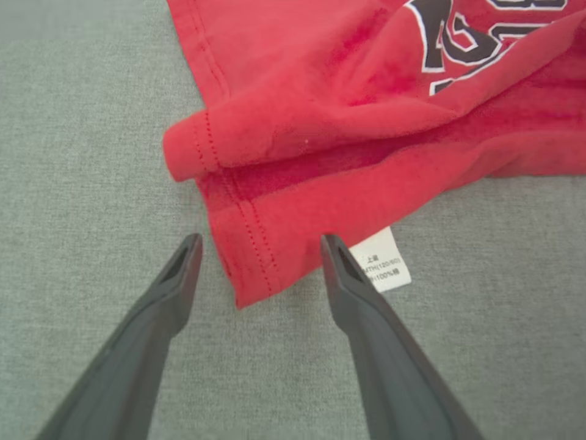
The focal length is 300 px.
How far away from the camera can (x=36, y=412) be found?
104 millimetres

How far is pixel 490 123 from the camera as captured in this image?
162 millimetres

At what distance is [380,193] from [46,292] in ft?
0.49

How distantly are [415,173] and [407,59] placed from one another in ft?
0.22

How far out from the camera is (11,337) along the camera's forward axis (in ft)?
0.36

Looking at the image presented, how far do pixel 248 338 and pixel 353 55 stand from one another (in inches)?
5.80

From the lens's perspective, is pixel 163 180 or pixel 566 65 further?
pixel 566 65

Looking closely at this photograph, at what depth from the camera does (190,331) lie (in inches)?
4.69

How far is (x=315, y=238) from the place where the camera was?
0.411ft

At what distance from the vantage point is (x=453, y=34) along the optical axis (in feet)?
0.60

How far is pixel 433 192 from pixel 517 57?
0.08m

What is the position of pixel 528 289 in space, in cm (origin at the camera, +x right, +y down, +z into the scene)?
(10.4, 3.1, 14.3)

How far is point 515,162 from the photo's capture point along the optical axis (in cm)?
15.4

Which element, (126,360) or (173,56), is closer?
(126,360)

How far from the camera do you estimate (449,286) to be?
138 mm

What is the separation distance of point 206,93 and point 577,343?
210mm

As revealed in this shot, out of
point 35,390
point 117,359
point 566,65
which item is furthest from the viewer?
point 566,65

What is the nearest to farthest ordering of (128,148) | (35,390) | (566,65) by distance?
(35,390) → (128,148) → (566,65)

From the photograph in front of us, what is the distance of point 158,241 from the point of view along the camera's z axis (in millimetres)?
127

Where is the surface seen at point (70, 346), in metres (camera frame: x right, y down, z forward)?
(-0.091, 0.052, 0.111)

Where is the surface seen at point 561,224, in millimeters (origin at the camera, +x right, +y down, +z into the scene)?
(131, 2, 157)

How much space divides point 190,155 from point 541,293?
164 millimetres

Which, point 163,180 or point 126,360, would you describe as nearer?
point 126,360
